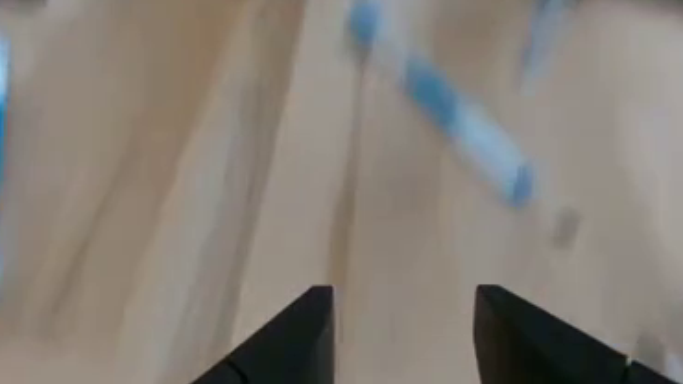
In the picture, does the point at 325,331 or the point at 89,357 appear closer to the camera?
the point at 325,331

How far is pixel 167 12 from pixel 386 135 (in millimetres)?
168

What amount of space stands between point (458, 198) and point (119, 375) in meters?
0.20

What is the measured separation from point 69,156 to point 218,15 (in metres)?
0.15

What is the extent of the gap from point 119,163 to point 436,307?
17.5cm

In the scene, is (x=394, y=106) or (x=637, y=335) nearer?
(x=637, y=335)

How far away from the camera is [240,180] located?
1.034 feet

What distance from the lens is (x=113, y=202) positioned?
0.946 feet

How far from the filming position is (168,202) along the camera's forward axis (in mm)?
296

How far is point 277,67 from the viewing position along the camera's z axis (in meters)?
0.38

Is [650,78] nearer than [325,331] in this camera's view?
No

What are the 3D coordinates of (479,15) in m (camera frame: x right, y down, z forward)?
(0.111, -0.142, 0.485)

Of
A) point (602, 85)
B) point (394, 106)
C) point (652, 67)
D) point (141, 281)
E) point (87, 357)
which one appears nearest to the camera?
point (87, 357)

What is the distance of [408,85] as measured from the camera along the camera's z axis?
0.40 meters

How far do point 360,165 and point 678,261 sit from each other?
197 millimetres

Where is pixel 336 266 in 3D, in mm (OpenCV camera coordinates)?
(-2, 37, 292)

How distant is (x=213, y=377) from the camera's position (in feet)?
0.23

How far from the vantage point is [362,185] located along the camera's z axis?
0.33 metres

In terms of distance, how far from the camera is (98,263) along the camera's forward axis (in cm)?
26.5

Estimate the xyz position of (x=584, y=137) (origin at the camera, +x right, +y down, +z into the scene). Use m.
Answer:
(0.167, -0.037, 0.409)

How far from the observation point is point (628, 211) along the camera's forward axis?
36.8 centimetres

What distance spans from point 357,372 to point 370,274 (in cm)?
5.3

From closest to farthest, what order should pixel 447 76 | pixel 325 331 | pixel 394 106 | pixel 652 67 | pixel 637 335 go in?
pixel 325 331, pixel 637 335, pixel 394 106, pixel 447 76, pixel 652 67
